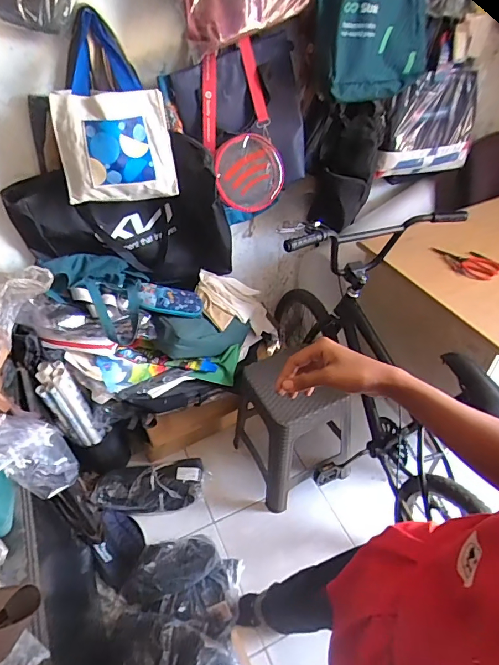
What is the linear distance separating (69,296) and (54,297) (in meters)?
0.040

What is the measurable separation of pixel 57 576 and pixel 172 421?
0.570 metres

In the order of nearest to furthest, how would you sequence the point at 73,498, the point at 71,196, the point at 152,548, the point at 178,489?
the point at 71,196, the point at 73,498, the point at 152,548, the point at 178,489

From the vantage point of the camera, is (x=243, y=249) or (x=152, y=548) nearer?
(x=152, y=548)

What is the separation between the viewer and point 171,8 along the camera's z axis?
945 mm

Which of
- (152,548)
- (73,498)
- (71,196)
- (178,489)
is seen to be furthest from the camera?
(178,489)

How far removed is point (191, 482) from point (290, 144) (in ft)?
3.904

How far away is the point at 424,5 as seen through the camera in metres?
1.308

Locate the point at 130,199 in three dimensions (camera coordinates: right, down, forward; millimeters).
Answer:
(-319, -356, 1124)

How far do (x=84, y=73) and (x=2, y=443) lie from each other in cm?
82.9

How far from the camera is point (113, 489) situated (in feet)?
4.762

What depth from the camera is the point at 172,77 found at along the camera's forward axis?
1.039 meters

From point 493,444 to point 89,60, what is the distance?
42.86 inches

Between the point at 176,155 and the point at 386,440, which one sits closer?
the point at 176,155

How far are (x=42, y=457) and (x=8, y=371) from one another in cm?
45.7

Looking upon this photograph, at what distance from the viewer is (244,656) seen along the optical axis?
3.920ft

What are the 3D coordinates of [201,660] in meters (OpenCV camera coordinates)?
(-0.121, 0.832, 1.063)

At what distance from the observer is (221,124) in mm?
1153

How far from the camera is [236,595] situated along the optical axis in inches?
49.24

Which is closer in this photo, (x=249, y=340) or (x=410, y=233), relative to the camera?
(x=410, y=233)

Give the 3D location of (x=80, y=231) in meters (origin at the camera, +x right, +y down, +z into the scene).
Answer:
(-0.482, -0.288, 1.197)

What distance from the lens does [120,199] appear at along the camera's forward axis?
3.617 ft

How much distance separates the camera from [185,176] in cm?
110.6
